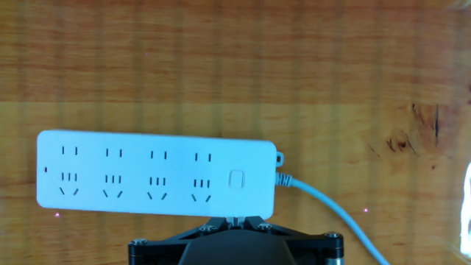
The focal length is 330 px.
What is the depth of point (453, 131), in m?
0.333
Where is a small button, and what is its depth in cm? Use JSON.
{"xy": [235, 180], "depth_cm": 30.9}
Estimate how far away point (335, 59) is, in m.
0.330
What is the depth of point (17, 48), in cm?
33.4
